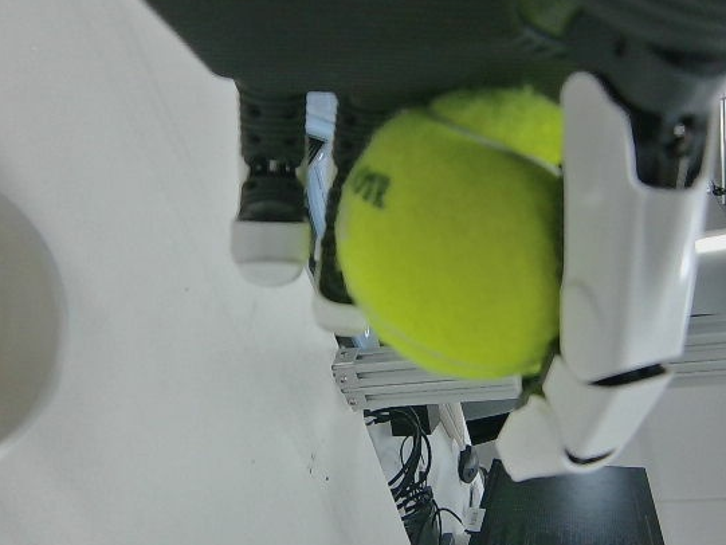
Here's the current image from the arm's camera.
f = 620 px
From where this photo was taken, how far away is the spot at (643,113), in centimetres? 7 centimetres.
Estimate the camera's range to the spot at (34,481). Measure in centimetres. 32 centimetres.
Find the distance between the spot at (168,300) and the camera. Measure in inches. 17 inches.
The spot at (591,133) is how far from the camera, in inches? 3 inches.
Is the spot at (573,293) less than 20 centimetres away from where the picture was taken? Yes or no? Yes.
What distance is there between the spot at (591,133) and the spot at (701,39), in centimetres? 2 centimetres.
